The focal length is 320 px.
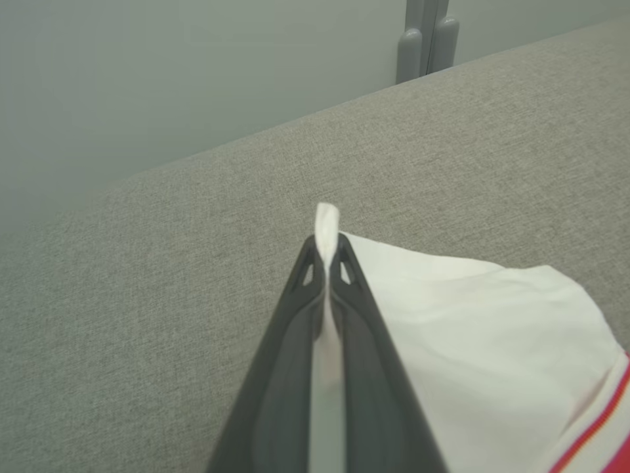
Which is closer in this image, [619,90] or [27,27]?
[619,90]

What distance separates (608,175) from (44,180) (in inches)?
27.94

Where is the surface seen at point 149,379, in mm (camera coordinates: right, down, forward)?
(-83, 72, 160)

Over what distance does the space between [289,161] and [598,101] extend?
0.22 m

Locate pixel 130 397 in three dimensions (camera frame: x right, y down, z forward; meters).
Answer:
(-0.091, 0.080, 0.157)

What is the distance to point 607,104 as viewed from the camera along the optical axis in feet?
0.68

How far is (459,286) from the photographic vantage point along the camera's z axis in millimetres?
152

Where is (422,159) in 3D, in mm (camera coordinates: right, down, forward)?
(69, -50, 205)

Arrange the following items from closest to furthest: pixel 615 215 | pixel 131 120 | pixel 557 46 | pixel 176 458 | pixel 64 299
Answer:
pixel 176 458, pixel 615 215, pixel 64 299, pixel 557 46, pixel 131 120

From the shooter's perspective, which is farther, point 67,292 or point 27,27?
point 27,27

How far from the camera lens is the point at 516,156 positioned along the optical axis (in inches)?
7.65

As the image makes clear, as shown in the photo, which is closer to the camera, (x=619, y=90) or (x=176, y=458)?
(x=176, y=458)

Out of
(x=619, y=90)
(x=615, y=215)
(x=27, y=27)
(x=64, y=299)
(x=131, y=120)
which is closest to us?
(x=615, y=215)

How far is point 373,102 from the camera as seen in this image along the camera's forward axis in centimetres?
24.8

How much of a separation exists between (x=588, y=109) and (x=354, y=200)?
174 mm

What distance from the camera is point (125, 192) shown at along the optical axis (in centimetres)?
23.7

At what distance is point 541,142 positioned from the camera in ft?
0.65

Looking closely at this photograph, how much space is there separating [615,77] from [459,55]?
1.308 feet

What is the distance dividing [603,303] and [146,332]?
22.8 cm

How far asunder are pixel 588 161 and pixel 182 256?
251 millimetres

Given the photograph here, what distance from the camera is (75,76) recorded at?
0.40 metres

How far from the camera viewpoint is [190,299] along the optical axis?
178mm

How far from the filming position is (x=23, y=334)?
0.608ft
